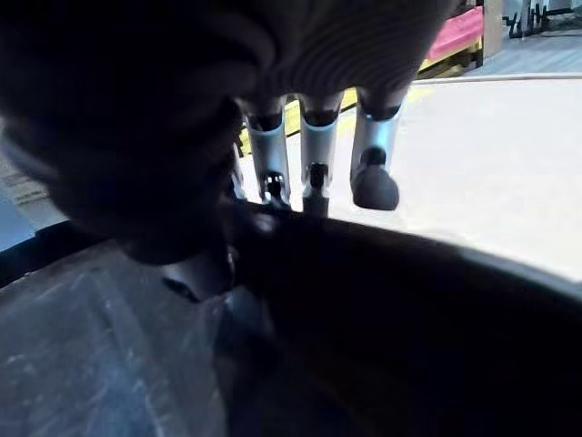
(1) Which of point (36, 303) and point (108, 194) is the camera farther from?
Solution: Point (36, 303)
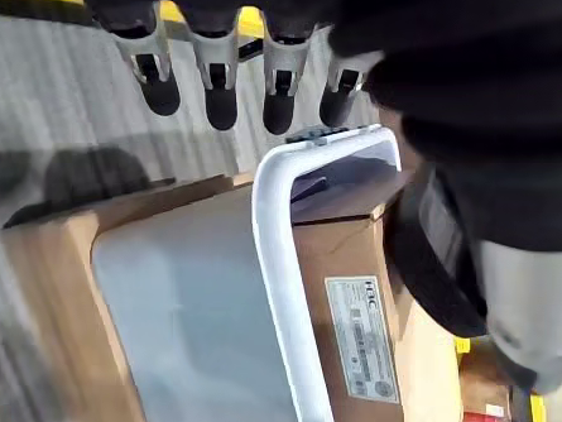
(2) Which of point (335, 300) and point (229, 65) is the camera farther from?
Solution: Point (335, 300)
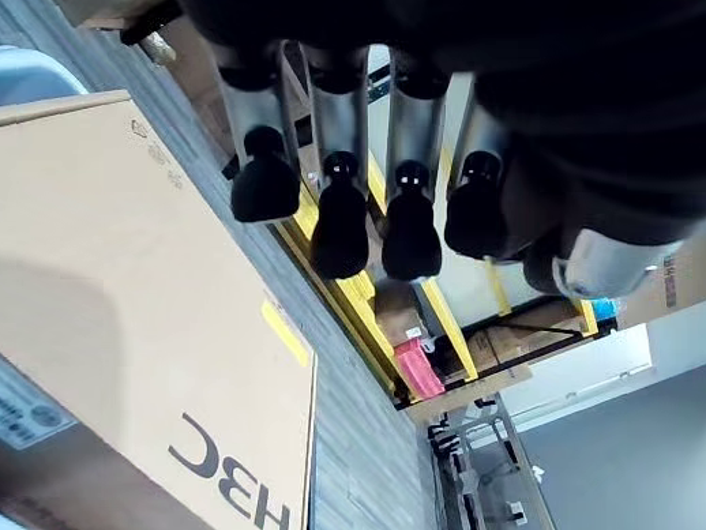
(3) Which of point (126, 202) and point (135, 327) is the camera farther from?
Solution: Point (126, 202)
